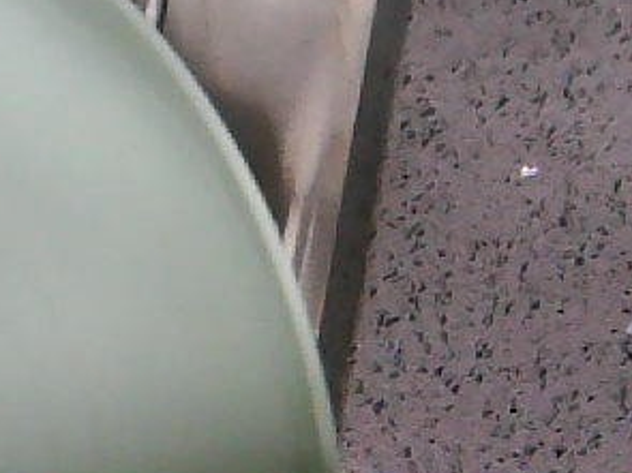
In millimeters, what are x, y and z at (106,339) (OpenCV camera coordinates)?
(-29, 14, 148)

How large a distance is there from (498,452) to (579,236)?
0.048m

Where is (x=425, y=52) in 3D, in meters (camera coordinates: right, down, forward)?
(0.021, -0.035, 0.206)

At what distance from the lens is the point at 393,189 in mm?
203

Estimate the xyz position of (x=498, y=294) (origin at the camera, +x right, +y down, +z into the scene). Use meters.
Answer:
(0.037, 0.012, 0.215)

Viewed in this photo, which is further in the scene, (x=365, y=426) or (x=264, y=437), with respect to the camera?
(x=365, y=426)

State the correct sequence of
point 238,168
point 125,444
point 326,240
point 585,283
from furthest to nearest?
1. point 585,283
2. point 326,240
3. point 125,444
4. point 238,168

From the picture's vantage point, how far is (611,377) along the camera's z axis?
22.8 cm

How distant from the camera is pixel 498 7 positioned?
0.213 meters

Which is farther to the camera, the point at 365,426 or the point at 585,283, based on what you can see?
the point at 585,283

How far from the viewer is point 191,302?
5.73 inches

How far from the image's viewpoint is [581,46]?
0.222 meters

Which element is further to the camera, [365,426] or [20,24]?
[365,426]

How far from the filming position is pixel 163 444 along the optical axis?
0.145 meters

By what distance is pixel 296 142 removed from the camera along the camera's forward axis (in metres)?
0.215

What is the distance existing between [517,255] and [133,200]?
0.095 m

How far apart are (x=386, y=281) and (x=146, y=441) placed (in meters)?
0.071

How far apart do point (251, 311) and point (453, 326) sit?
0.078m

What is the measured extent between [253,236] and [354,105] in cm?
7.4

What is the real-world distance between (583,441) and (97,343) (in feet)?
0.394

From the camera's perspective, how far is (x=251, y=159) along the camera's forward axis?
0.235 metres

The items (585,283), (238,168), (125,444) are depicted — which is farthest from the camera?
(585,283)

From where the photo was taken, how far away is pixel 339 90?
0.208m
